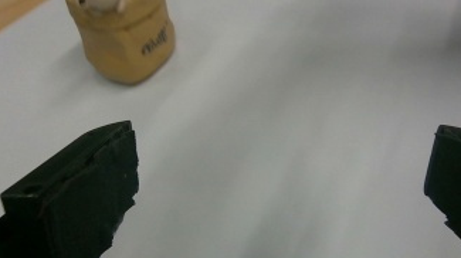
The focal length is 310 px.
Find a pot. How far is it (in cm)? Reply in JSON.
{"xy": [125, 33], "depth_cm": 24.4}
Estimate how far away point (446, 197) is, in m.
0.081
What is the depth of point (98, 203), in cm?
6.9
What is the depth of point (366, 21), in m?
0.347
